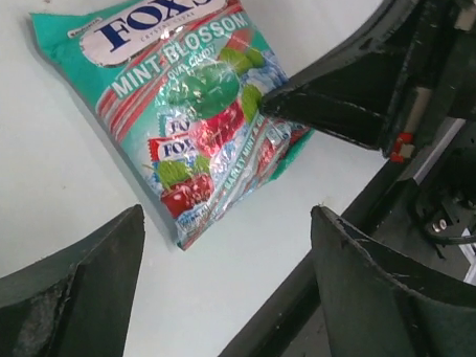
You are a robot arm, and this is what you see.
How far ahead of your fingertips is the candy bag near [172, 65], counting only the way the gripper faces? Answer: 12.0 cm
Relative to the gripper, how far over to the left or right is the candy bag near [172, 65]? Answer: left 3.2 cm
